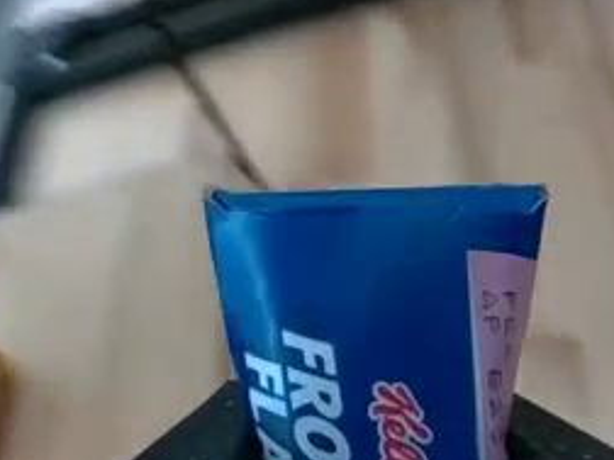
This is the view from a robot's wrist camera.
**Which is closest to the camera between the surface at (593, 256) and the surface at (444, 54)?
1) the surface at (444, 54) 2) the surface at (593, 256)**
2

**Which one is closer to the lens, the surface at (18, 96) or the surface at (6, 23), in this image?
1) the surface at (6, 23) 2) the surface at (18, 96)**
2

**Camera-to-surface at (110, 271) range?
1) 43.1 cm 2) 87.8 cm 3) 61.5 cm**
1

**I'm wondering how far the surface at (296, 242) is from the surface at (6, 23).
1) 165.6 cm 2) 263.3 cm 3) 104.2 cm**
2

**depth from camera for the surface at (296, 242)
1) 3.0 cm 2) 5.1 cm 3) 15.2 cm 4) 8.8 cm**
4

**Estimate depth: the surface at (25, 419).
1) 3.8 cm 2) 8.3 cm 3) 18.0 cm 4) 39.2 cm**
4

